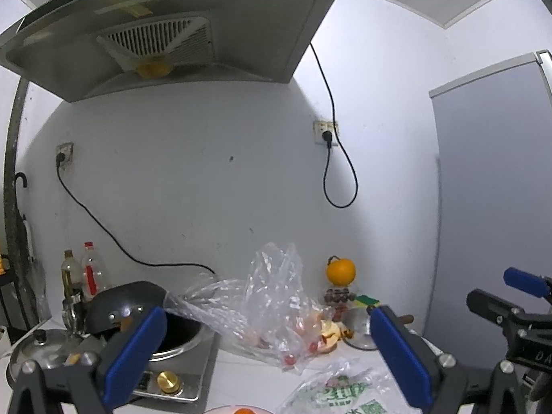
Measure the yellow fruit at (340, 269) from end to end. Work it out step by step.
Physical size: about 9.0 cm
Opposite edges: (338, 286), (343, 258)
Apparent size = sqrt((343 - 338)^2 + (286 - 258)^2) = 28 px
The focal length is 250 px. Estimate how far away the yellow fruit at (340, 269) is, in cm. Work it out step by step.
Distance from the camera = focal length * physical size / apparent size = 250 * 9.0 / 28 = 80.4 cm
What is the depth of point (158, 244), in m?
0.783
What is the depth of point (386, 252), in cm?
89.6
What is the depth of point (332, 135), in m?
0.793
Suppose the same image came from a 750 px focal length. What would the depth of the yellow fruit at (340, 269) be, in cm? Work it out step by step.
Distance from the camera = focal length * physical size / apparent size = 750 * 9.0 / 28 = 241.1 cm
